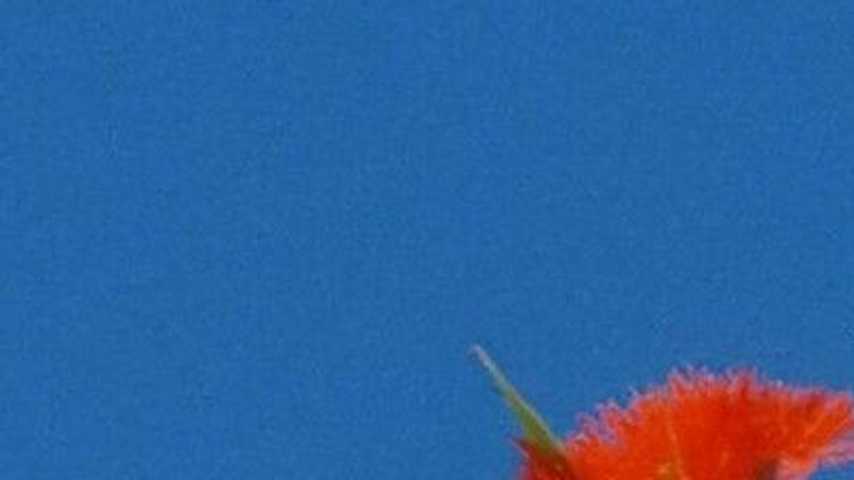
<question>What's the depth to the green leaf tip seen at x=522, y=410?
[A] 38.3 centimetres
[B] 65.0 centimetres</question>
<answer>[B]</answer>
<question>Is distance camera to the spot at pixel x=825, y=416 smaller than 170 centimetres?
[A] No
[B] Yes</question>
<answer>[B]</answer>
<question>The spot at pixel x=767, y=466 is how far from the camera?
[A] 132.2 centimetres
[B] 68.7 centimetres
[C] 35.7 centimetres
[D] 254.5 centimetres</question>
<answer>[B]</answer>
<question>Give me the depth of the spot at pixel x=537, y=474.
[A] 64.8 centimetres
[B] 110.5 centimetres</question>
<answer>[A]</answer>
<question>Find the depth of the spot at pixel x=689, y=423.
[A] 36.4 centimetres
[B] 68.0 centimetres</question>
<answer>[B]</answer>
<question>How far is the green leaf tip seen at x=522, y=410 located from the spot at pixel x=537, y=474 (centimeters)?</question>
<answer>1.0 centimetres</answer>
